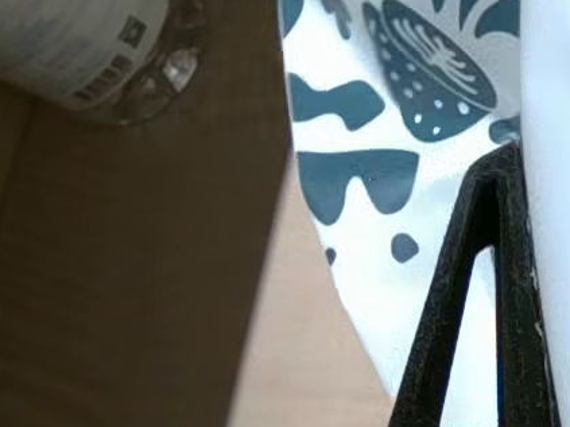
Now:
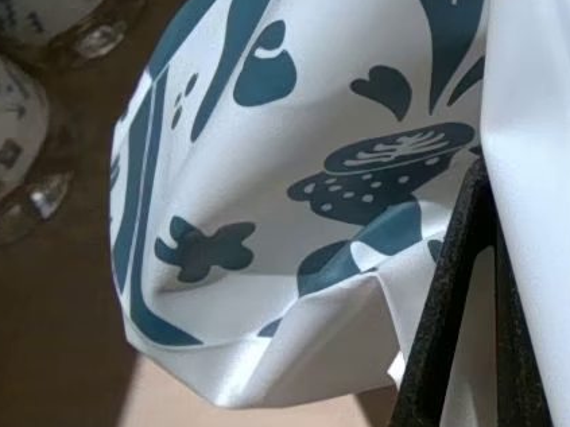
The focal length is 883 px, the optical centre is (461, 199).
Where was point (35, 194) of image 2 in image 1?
[168, 69]
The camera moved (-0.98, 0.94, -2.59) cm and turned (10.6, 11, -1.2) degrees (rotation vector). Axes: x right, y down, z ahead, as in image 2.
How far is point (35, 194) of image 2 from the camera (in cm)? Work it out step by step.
In image 1: (168, 69)
Lens distortion: small
Without the rotation = (168, 69) rotated by (-10.6, -11, 1.2) degrees = (-30, 221)
Parallax in x = -30 − 35 = -65 px
Pixels from centre = -30 − 461 = -491 px
Depth = (focal length × move right − pixels from centre × move ahead) / parallax = (883 × (-0.98) − (-491) × (-2.59)) / (-65) = (-865.34 − 1271.69) / (-65) = -2137.03 / (-65) = 32.9 cm
